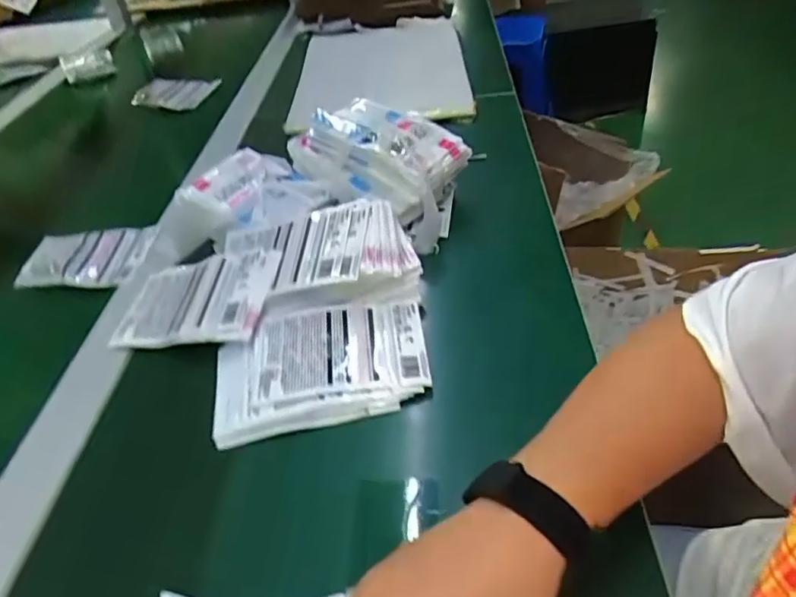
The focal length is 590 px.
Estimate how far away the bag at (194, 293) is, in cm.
54.5
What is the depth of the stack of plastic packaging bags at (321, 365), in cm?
48.1
